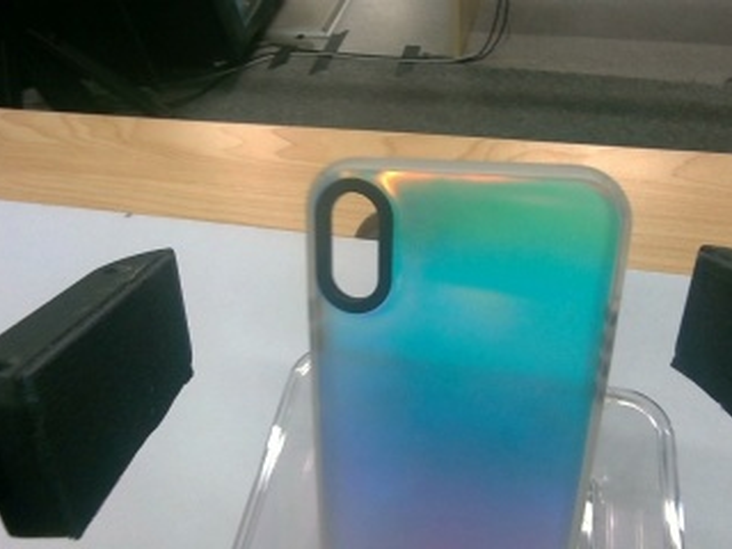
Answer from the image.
Question: Check which of point column 467, row 104 and point column 666, row 193 is farther from the camera.
Answer: Point column 467, row 104

Question: Report the depth value at point column 161, row 197.
Answer: Roughly 331 millimeters

Question: camera to point column 229, row 85 distance pls
Answer: Roughly 1570 millimeters

Question: Is point column 618, row 179 farther from the camera than point column 62, row 117, or is it the other way around?
Answer: Point column 62, row 117

